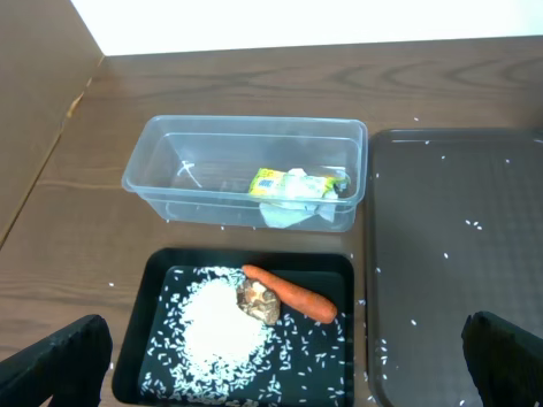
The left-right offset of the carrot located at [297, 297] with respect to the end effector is 0.5 in to the right.
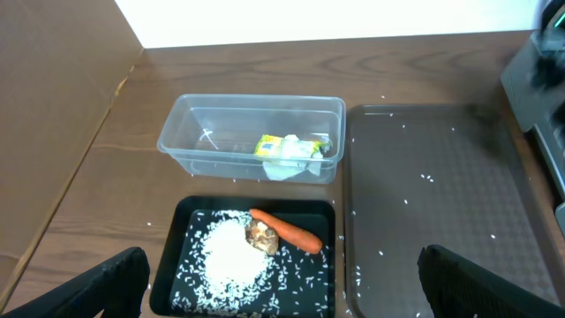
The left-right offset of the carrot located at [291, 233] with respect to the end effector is 0.5 in to the right.
